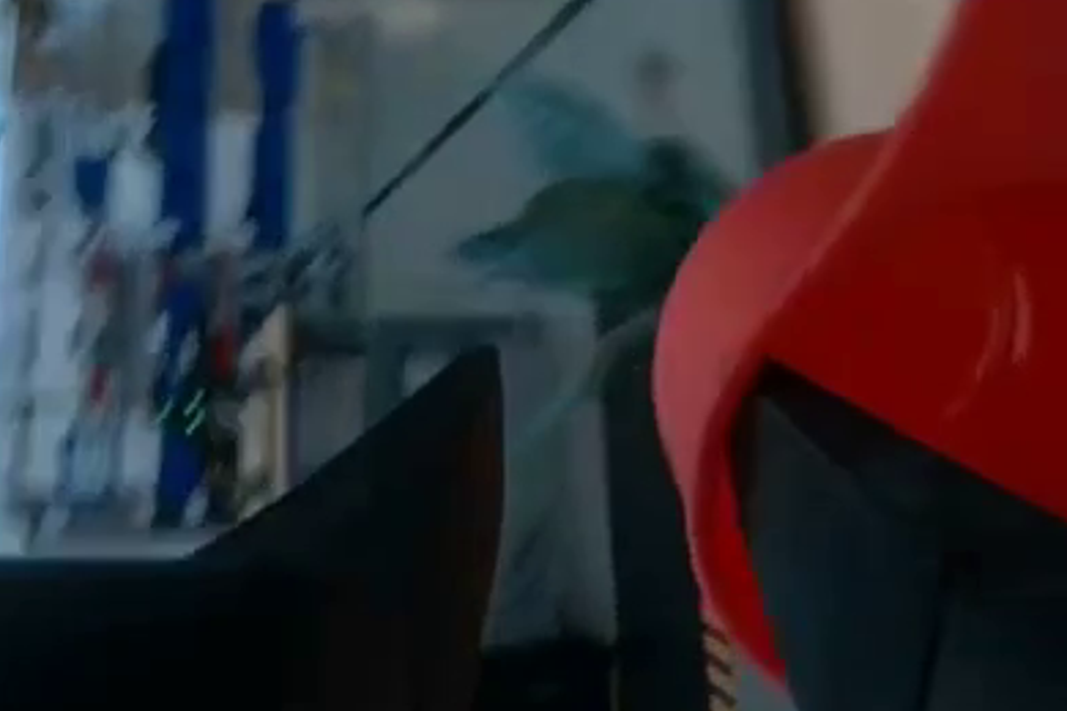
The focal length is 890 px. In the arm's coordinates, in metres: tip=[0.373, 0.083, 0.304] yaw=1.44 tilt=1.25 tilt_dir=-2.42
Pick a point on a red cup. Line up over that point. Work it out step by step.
Red cup: pixel (1013, 370)
Spot straight below the gripper: (1042, 421)
Gap right in the picture ≈ -0.002 m
Gap up in the picture ≈ 0.008 m
Picture right, in the arm's axes = (cos(yaw), sin(yaw)) = (cos(1.44), sin(1.44)) = (0.130, 0.991)
Picture up, in the arm's axes = (-sin(yaw), cos(yaw)) = (-0.991, 0.130)
Move = gap right · picture right + gap up · picture up = -0.002 · (0.130, 0.991) + 0.008 · (-0.991, 0.130) = (-0.008, -0.001) m
Goal = tip + move = (0.373, 0.083) + (-0.008, -0.001) = (0.365, 0.082) m
Distance to move = √((-0.008)² + (-0.001)²) = 0.008 m
Lined up already (within 0.02 m)? 0.008 < 0.02, so yes
